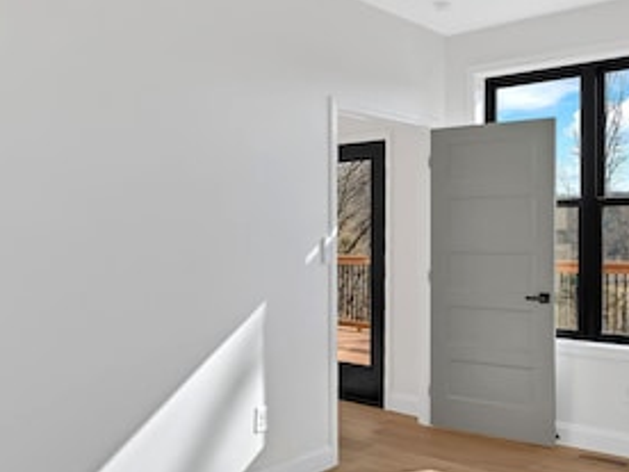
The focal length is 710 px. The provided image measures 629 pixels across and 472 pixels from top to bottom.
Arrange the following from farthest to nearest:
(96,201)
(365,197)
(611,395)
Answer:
(365,197) > (611,395) > (96,201)

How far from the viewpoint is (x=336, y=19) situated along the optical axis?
410cm

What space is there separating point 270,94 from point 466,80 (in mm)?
1656

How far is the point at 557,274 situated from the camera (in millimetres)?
4281

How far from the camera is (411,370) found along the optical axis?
5.14 m

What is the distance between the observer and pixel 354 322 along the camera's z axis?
5.95 meters

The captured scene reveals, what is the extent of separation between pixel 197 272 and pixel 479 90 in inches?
94.5

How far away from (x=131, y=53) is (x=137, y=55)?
0.03 meters

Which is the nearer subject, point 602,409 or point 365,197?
point 602,409

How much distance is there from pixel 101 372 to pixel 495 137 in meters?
2.65

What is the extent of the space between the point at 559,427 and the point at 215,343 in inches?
85.7

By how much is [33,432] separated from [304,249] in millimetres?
1509

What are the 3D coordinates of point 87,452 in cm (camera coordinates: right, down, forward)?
(-87, 86, 311)

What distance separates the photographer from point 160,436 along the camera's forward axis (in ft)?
10.9

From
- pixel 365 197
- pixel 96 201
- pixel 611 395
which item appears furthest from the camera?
pixel 365 197

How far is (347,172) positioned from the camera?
18.9ft

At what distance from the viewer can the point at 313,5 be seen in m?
3.98

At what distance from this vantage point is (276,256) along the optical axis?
377cm

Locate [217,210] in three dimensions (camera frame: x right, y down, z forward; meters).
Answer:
(-0.43, -0.12, 3.53)

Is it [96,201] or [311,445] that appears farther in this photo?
[311,445]

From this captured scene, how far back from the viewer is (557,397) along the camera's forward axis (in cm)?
422

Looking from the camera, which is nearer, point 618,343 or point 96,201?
point 96,201

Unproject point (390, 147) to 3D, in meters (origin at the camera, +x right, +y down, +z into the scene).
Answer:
(0.58, -0.66, 5.22)
